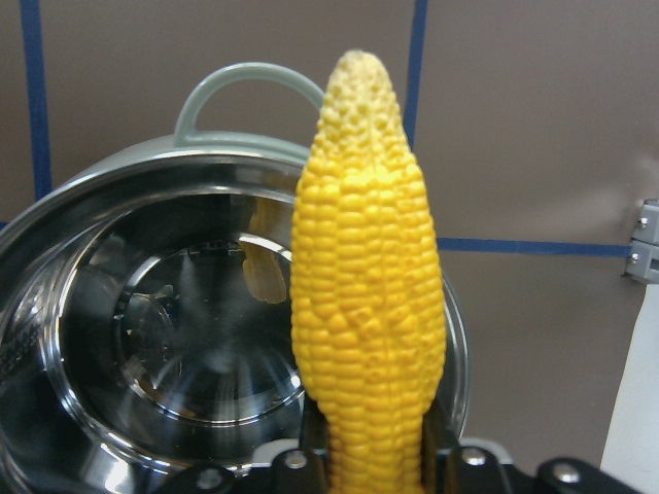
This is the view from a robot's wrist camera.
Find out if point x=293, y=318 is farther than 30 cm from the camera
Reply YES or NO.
NO.

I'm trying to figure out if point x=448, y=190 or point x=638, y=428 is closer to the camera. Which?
The closer one is point x=448, y=190.

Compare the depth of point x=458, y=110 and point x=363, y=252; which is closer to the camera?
That's point x=363, y=252.

